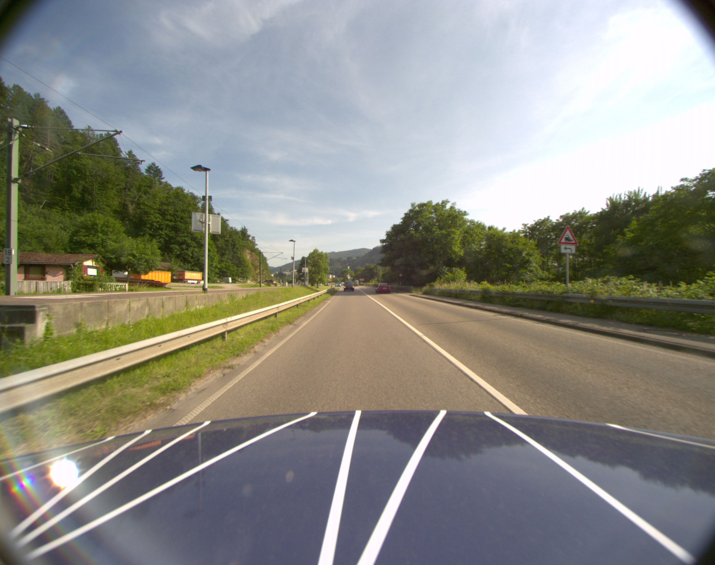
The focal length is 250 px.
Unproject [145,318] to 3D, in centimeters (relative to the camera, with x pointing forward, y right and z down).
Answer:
(594, -505, 78)

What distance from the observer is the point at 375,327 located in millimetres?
9427

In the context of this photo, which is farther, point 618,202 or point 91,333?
point 618,202

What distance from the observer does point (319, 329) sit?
29.9ft

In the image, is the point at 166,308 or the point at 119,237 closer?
the point at 166,308

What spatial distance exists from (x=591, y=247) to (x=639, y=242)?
26006 mm

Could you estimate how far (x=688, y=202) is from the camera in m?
23.6

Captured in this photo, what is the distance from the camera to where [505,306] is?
42.3 feet

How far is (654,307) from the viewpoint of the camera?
21.7ft

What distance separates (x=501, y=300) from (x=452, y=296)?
270 inches

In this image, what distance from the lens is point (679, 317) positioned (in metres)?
6.10

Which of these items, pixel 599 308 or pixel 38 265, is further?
pixel 38 265

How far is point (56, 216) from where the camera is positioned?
7146 cm

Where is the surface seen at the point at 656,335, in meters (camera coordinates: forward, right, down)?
(6.22, 7.37, 1.24)

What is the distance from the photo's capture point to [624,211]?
4496cm

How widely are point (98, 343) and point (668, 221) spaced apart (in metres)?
44.3

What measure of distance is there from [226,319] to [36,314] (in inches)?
164

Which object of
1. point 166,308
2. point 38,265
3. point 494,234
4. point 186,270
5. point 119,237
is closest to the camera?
point 166,308

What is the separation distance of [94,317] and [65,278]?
22.4 meters

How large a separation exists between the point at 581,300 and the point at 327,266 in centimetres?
6892

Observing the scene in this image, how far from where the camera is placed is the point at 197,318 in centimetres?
750

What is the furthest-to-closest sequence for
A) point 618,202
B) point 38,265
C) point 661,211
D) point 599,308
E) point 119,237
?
point 119,237 → point 618,202 → point 661,211 → point 38,265 → point 599,308

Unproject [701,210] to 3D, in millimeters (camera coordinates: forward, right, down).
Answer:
(23134, 31529, -6859)
